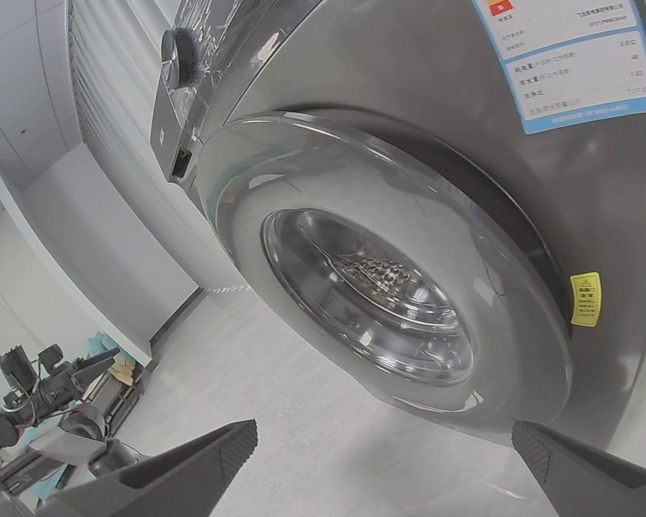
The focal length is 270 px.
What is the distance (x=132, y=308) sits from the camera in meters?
3.158

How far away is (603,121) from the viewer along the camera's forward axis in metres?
0.075

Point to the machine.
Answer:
(378, 199)

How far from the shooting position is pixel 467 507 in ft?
1.177

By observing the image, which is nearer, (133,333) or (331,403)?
(331,403)

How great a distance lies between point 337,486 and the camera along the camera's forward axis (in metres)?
0.578

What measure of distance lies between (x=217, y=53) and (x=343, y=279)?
1.248 ft

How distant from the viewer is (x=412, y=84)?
0.428 ft

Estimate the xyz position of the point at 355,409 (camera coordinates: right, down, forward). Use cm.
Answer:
(8.8, 46.1, 75.7)

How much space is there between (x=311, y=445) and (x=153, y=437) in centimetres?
145.8

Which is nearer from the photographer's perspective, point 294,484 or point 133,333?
point 294,484

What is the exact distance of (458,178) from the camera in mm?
146

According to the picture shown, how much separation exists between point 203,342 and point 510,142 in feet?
8.161

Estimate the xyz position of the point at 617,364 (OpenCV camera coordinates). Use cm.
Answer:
(24.0, 8.5, 13.2)

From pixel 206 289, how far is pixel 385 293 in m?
3.685

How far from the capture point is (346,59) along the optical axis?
14.3 centimetres

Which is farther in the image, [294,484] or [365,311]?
[294,484]

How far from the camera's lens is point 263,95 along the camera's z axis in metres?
0.203
